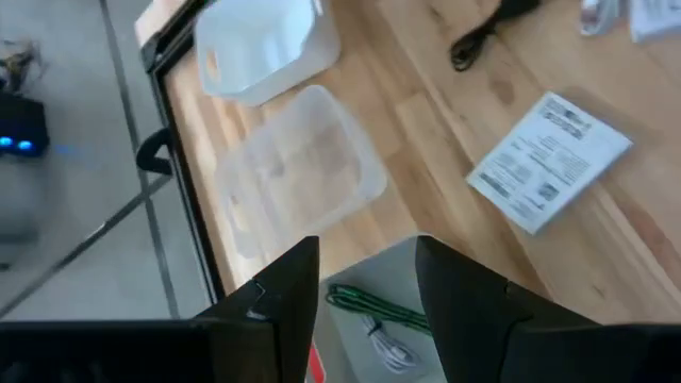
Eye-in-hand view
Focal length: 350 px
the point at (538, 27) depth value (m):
0.36
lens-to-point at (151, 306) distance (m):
2.11
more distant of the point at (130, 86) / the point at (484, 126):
point at (130, 86)
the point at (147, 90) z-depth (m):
2.36
